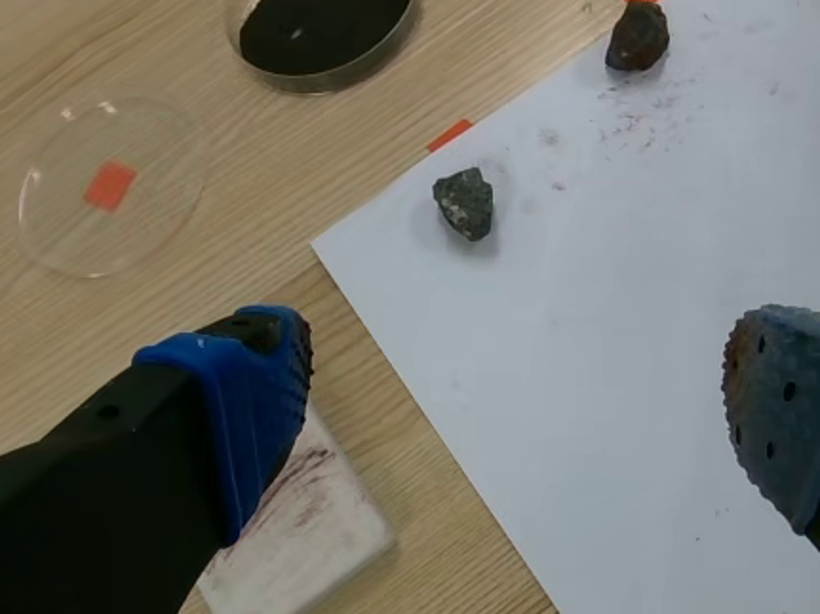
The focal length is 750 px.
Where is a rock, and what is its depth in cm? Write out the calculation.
Location: (465, 196)
Endpoints: (454, 175), (484, 235)
Size in the image = √((484 - 454)² + (235 - 175)²) = 67 px
Physical size ≈ 2.4 cm
Depth = focal length × physical size / size in the image = 750 × 2.4 / 67 = 26.9 cm
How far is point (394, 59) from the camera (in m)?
0.324
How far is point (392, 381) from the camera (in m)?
0.271
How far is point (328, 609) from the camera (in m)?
0.248
